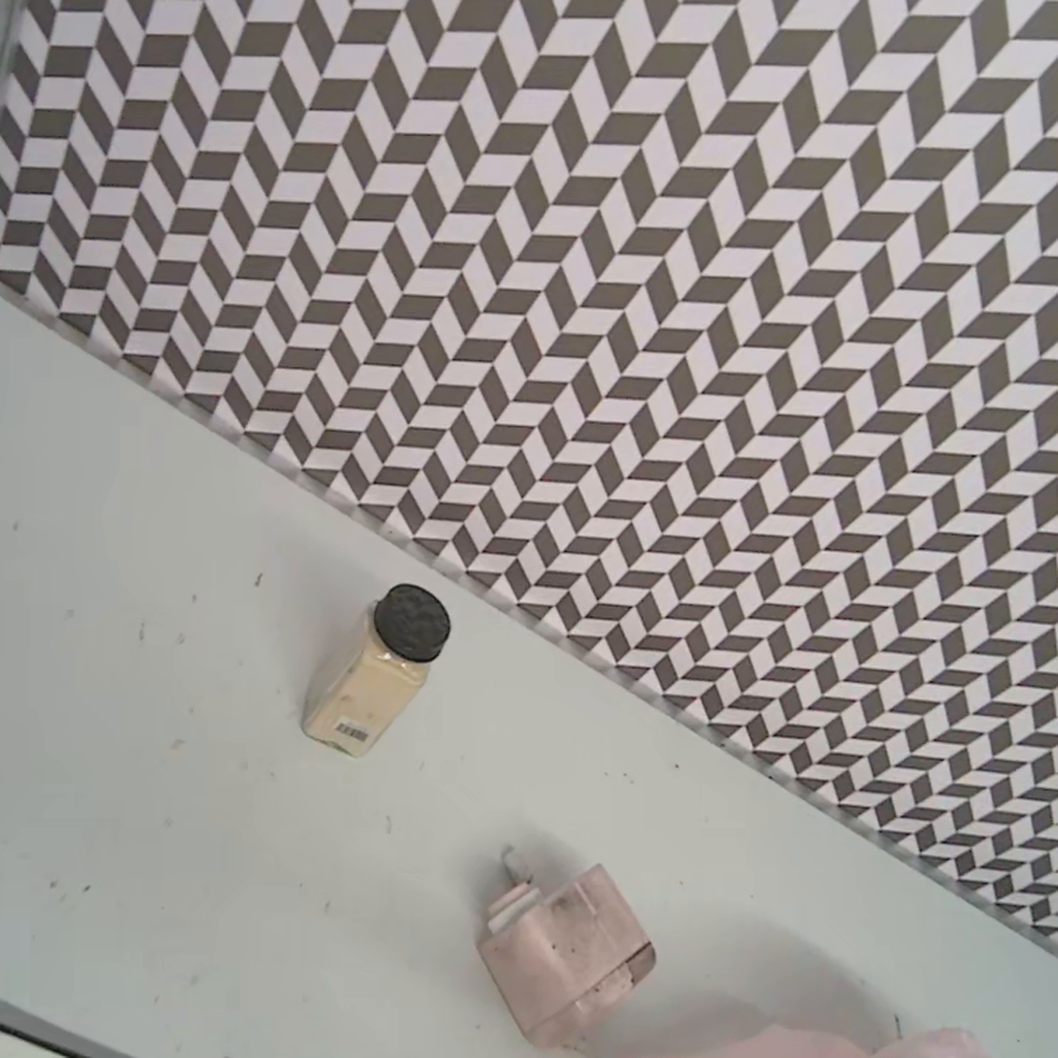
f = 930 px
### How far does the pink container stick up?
59 millimetres.

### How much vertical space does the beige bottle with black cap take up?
103 millimetres.

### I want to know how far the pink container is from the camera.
498 millimetres.

